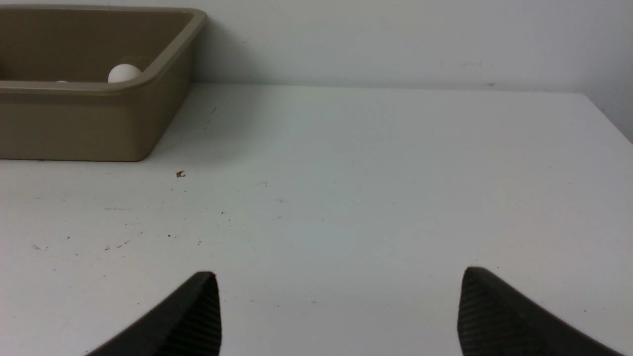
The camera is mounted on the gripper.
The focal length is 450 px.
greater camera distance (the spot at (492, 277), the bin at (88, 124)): the bin at (88, 124)
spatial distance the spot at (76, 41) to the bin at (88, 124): 8in
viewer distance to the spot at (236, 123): 20in
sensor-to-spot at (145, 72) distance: 15in
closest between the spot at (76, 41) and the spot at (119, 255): the spot at (119, 255)
